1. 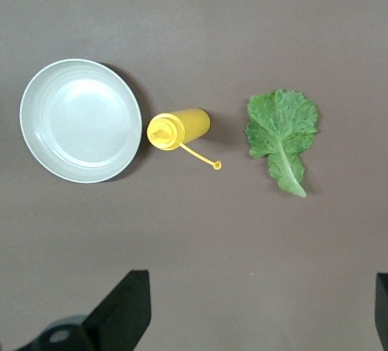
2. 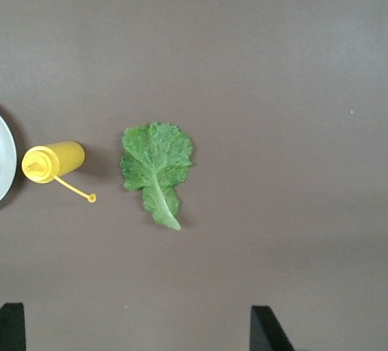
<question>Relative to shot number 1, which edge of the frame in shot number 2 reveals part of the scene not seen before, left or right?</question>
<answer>right</answer>
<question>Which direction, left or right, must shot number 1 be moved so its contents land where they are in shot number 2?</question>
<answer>left</answer>
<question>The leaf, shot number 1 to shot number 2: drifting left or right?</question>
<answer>left</answer>
